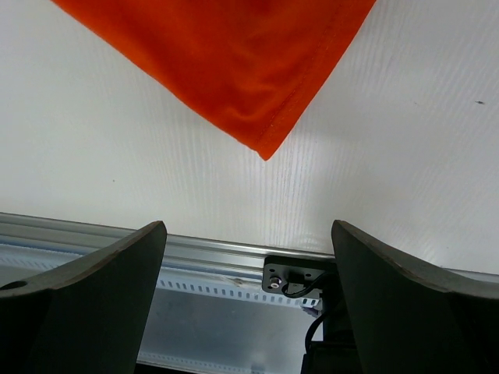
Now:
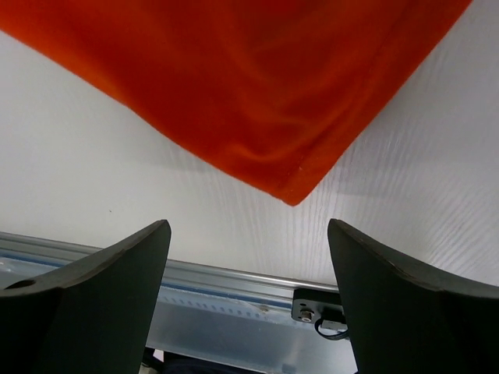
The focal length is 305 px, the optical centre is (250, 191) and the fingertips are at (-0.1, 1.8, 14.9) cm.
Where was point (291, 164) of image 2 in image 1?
[265, 122]
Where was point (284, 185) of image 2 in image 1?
[260, 139]
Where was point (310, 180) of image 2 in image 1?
[278, 136]
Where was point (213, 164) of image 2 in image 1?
[212, 122]
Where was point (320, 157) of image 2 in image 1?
[285, 117]
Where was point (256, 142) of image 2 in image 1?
[242, 105]
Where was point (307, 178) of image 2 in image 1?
[276, 134]
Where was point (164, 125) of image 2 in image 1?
[179, 92]
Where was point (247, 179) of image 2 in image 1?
[234, 134]
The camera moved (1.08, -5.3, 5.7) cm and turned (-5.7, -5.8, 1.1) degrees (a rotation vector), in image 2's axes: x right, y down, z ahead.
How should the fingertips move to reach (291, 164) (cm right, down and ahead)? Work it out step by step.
Same point in image 1: (265, 122)
Lens distortion: small
With the camera's turn undone = (265, 122) rotated by (5.7, 5.8, -1.1) degrees = (295, 88)
Shift in y = 88 - 164 = -76 px
Pixels from centre = 88 - 191 = -103 px
Depth = (focal length · move down - pixels from centre · move ahead) / shift = (305 · (-5.3) - (-103) · 5.7) / (-76) = (-1616.5 - (-587.1)) / (-76) = -1029.4 / (-76) = 13.5 cm
Right of the camera = (x - centre x) · depth / focal length = (291 - 250) · 13.5 / 305 = 1.8 cm
Down from the camera = (y - centre y) · depth / focal length = (164 - 191) · 13.5 / 305 = -1.2 cm
From the fingertips = (right, down, depth) - fingertips = (1.8, -1.2, 13.5) - (-0.1, 1.8, 14.9) = (1.9, -3.0, -1.4) cm
Between the fingers? no
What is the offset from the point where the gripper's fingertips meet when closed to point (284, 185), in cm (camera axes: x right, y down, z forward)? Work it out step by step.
Same point in image 1: (260, 139)
Lens distortion: small
With the camera's turn undone = (260, 139) rotated by (5.7, 5.8, -1.1) degrees = (290, 106)
Shift in y = 106 - 185 = -79 px
Pixels from centre = 106 - 191 = -85 px
Depth = (focal length · move down - pixels from centre · move ahead) / shift = (305 · (-5.3) - (-85) · 5.7) / (-79) = (-1616.5 - (-484.5)) / (-79) = -1132 / (-79) = 14.3 cm
Right of the camera = (x - centre x) · depth / focal length = (284 - 250) · 14.3 / 305 = 1.6 cm
Down from the camera = (y - centre y) · depth / focal length = (185 - 191) · 14.3 / 305 = -0.3 cm
From the fingertips = (right, down, depth) - fingertips = (1.6, -0.3, 14.3) - (-0.1, 1.8, 14.9) = (1.7, -2.1, -0.6) cm
Between the fingers? maybe
